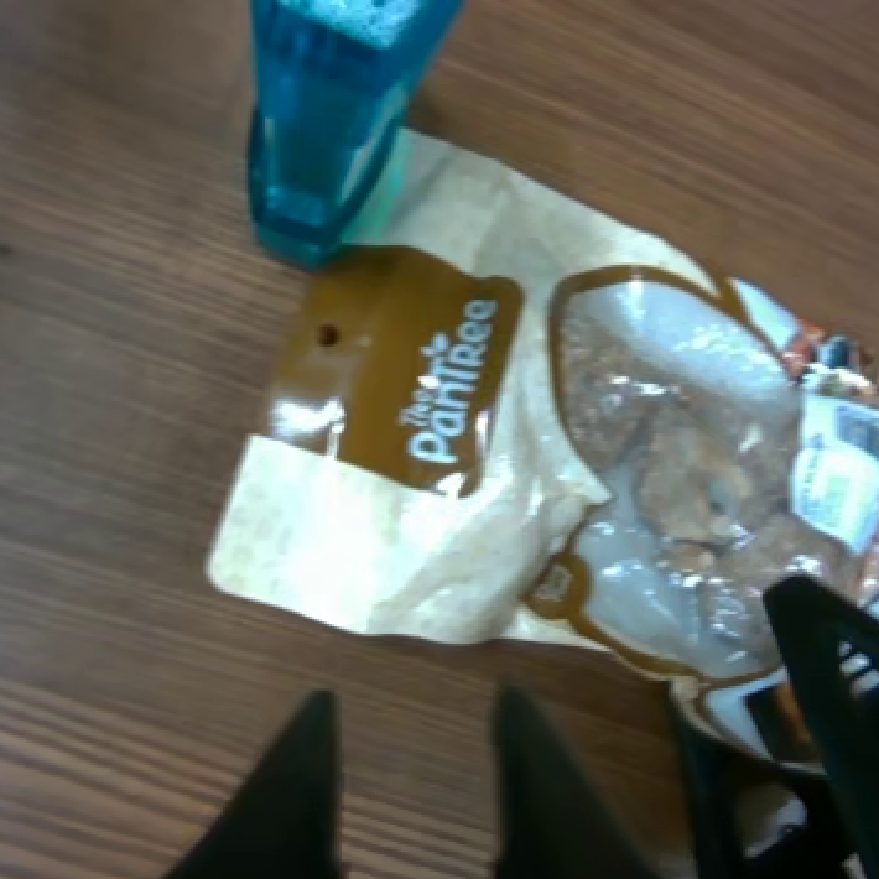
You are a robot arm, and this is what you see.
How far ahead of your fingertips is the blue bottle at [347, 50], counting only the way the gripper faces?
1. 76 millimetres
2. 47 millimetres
1. 76 millimetres

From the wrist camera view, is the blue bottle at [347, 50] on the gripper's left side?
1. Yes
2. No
1. Yes

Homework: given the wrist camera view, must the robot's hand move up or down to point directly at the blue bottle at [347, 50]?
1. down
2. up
2. up

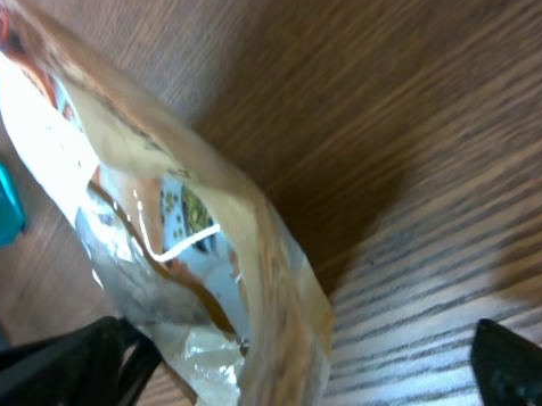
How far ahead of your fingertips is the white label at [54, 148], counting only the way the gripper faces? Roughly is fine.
20 millimetres.

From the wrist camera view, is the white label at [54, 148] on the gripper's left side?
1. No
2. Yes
2. Yes

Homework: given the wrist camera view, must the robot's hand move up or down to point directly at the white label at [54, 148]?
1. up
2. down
1. up

